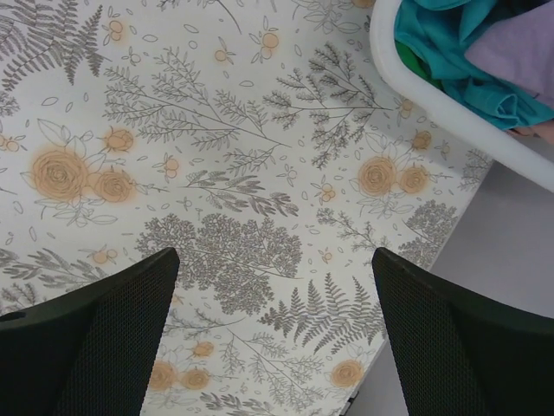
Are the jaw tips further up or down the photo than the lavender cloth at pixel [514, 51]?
The jaw tips are further down in the photo.

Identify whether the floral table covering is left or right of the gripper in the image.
The floral table covering lies to the gripper's left.

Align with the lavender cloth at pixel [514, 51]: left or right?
Measured against the claw, the lavender cloth lies right.

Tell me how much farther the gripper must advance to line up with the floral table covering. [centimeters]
Projected onto the approach axis, the distance from the fingertips to the floral table covering comes to 15.7 centimeters.

